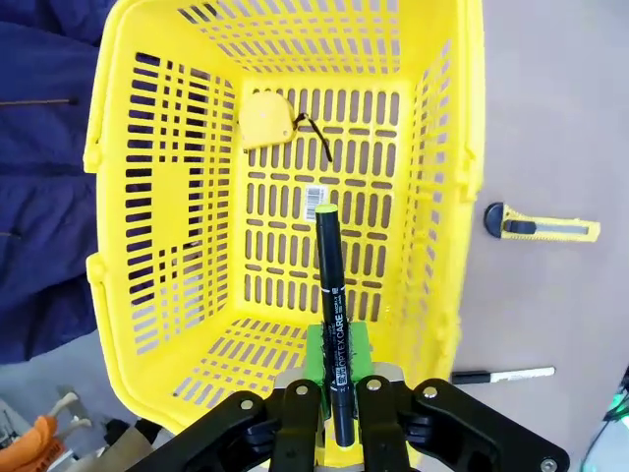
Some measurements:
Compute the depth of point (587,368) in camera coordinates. Approx. 0.35 m
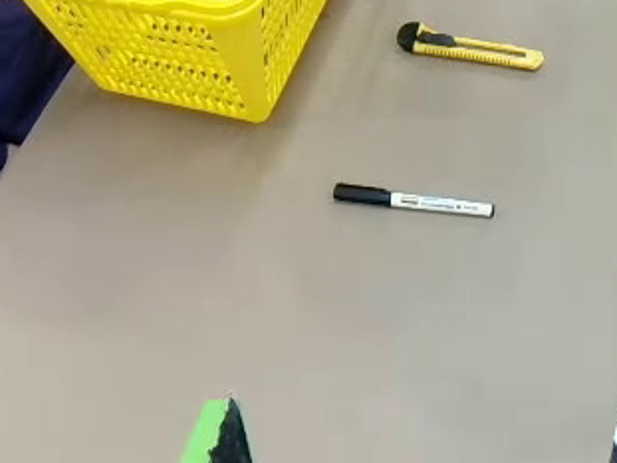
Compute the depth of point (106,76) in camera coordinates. Approx. 0.66 m
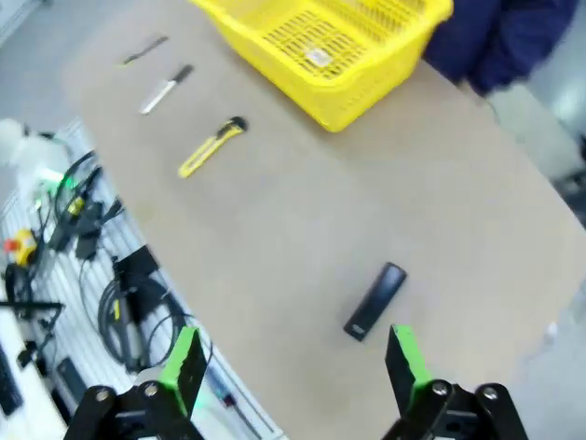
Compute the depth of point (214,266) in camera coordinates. Approx. 0.55 m
